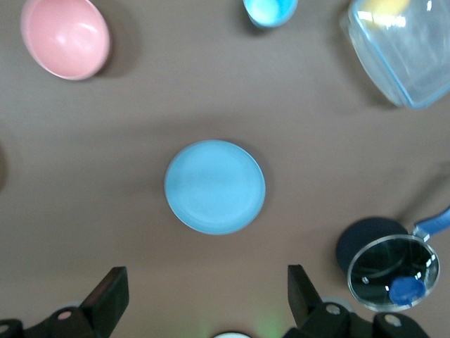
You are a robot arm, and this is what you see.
The blue plate at (214, 188) measures 8 inches across.
The direct distance between the pink bowl at (65, 32) and the blue plate at (214, 188) works out to 16 inches.
The distance from the camera to the blue plate at (214, 188) comes out to 22 inches.
